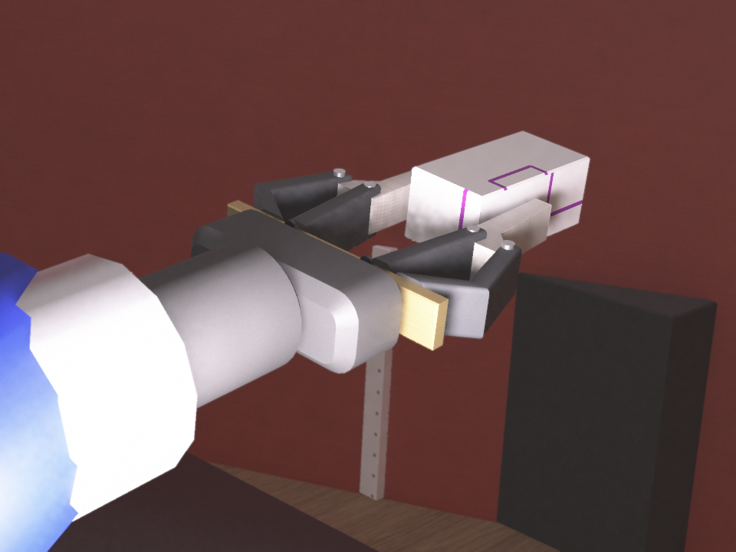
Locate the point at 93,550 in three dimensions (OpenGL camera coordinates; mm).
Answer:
(-175, -175, -839)

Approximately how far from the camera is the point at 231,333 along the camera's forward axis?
38.2 cm

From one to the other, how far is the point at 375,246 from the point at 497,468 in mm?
562

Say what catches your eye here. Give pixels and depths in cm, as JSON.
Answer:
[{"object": "box", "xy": [495, 185], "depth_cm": 48.1}]

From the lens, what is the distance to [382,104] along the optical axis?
279.7cm

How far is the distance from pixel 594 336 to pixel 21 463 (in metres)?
2.436

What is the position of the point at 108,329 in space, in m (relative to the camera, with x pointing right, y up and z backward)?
(-0.068, -0.014, -0.343)

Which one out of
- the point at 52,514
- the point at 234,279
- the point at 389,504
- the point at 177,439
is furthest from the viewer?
the point at 389,504

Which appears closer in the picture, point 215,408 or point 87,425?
point 87,425

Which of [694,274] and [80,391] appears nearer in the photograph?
[80,391]

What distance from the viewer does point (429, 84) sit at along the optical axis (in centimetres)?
275.0

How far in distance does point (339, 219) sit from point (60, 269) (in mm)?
130

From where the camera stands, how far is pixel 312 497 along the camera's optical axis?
9.937 ft

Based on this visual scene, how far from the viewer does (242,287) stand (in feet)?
1.279

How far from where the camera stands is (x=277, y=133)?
2.900 metres

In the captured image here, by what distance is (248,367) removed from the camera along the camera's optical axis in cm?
39.2

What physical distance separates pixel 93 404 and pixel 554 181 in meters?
0.231

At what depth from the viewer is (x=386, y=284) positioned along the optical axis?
410mm
